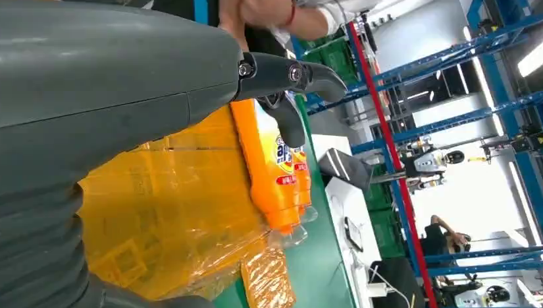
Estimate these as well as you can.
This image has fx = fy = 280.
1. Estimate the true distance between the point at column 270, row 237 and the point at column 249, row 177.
approx 109 millimetres
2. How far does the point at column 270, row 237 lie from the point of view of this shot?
Around 483 millimetres.
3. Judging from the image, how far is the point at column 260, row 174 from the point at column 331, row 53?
Best guess: 2324 millimetres.
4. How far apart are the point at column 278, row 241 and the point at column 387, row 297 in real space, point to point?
roughly 532 millimetres
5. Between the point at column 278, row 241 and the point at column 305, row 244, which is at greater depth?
The point at column 305, row 244 is deeper.
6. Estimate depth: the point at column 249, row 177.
472 millimetres.
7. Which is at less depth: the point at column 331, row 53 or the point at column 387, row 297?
It looks like the point at column 387, row 297 is nearer.
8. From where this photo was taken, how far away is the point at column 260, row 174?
437 millimetres or so.
